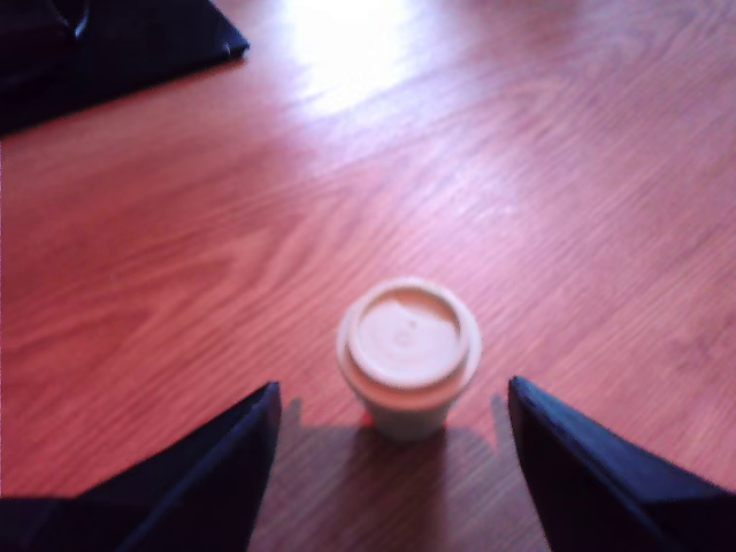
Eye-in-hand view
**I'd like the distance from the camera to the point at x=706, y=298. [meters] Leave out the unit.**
0.181

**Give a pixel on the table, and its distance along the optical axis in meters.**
x=552, y=173, 0.225 m

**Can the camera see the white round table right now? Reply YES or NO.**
NO

